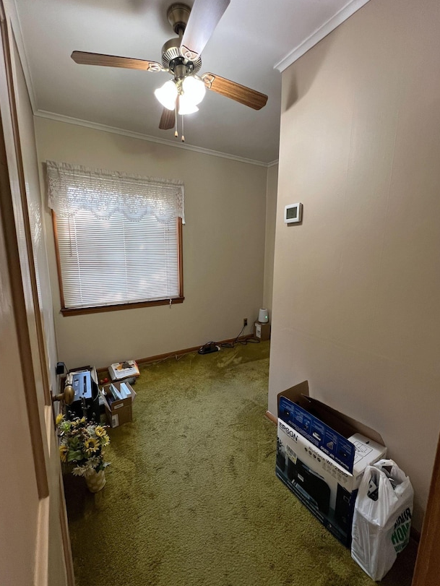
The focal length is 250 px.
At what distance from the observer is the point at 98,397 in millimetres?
1972

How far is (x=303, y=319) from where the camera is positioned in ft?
5.86

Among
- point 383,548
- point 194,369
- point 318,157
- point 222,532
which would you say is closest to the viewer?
point 383,548

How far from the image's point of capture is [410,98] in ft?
3.81

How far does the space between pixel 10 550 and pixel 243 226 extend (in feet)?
11.8

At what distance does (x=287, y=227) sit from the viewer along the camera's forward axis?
185 centimetres

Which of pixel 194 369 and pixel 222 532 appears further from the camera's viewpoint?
pixel 194 369

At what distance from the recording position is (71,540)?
1.28m

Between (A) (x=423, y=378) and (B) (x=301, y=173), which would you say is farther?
(B) (x=301, y=173)

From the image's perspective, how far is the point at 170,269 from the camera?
10.3 feet

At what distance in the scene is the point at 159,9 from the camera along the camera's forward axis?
132 centimetres

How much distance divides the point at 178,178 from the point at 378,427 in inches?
117

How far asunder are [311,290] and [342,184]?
661 mm

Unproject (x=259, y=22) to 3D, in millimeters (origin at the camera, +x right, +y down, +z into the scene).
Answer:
(217, -1487, 1398)

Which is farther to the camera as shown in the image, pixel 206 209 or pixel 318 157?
pixel 206 209

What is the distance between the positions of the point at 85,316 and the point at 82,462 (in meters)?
1.61

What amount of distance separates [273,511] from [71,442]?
120 cm

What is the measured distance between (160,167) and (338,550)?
3401mm

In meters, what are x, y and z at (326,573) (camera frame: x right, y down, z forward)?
(0.49, 1.28, 1.17)

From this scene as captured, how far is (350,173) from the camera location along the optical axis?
142 centimetres

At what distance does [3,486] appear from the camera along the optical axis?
0.31 m

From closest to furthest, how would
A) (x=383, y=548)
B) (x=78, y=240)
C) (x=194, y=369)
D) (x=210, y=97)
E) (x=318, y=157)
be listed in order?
(x=383, y=548)
(x=318, y=157)
(x=210, y=97)
(x=78, y=240)
(x=194, y=369)

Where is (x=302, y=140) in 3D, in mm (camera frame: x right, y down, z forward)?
(536, -996, 1663)
